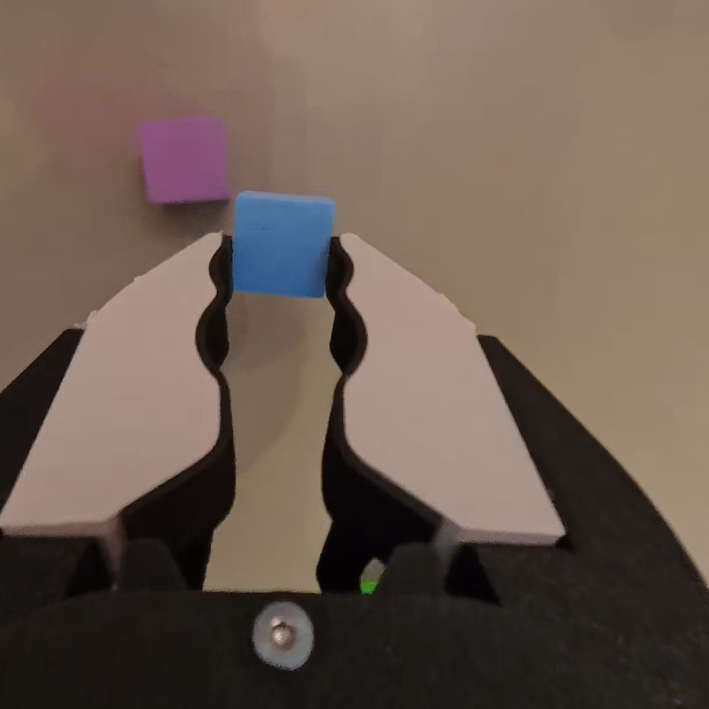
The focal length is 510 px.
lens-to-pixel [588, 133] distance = 19.4 cm
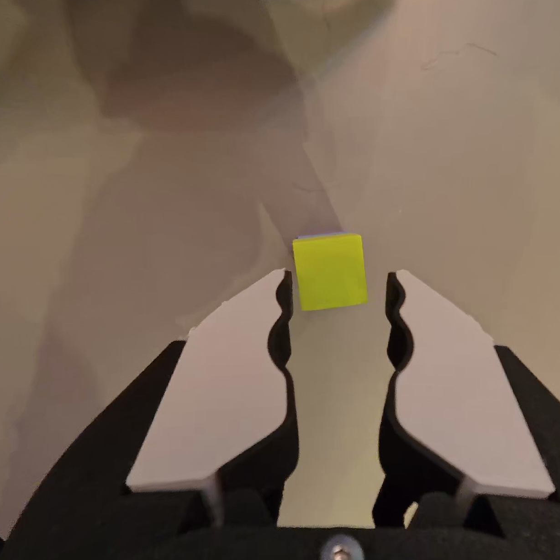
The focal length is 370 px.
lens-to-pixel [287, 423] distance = 7.1 cm
